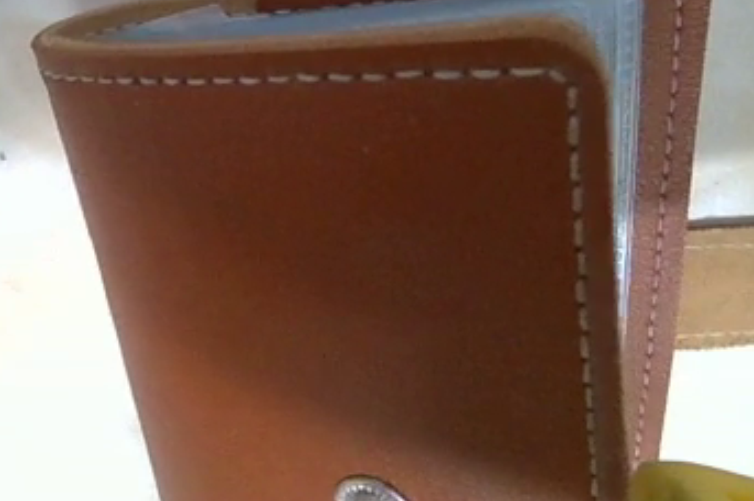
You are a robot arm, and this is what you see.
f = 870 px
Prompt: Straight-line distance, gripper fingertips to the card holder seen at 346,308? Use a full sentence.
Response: From the end effector fingertips to the card holder seen at 346,308 it is 2.3 centimeters.

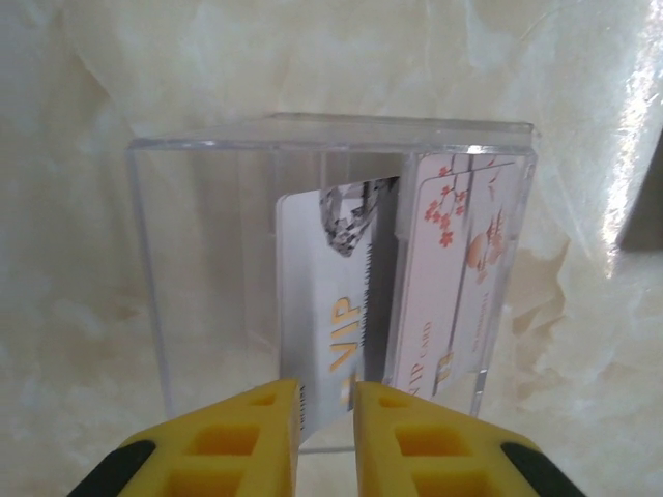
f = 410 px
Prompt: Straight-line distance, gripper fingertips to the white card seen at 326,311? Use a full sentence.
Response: From the end effector fingertips to the white card seen at 326,311 it is 3.5 centimeters.

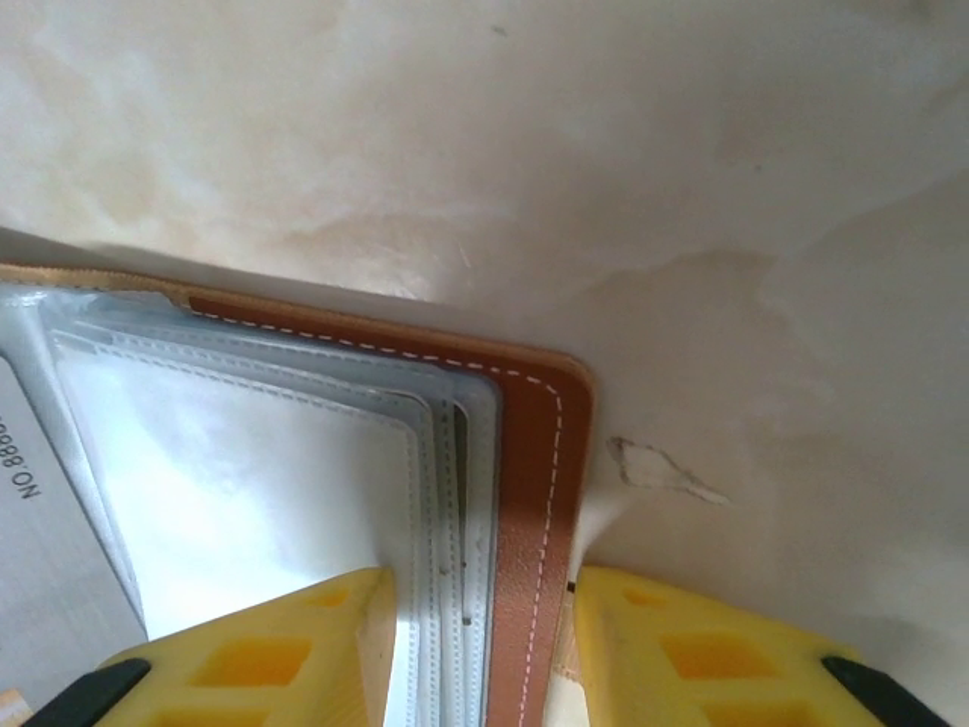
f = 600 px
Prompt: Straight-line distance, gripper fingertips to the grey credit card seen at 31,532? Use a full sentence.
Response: From the end effector fingertips to the grey credit card seen at 31,532 it is 8.6 centimeters.

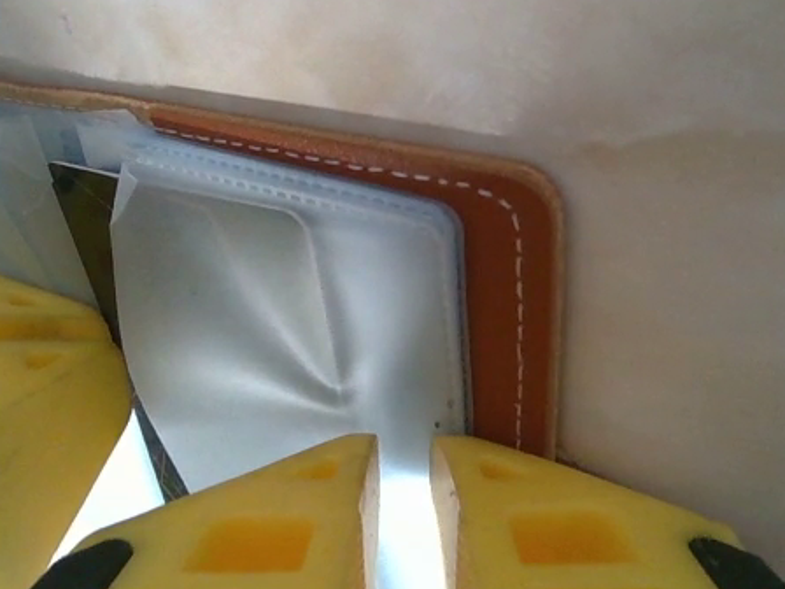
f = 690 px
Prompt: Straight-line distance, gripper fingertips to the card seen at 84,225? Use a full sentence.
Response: From the end effector fingertips to the card seen at 84,225 it is 6.5 centimeters.

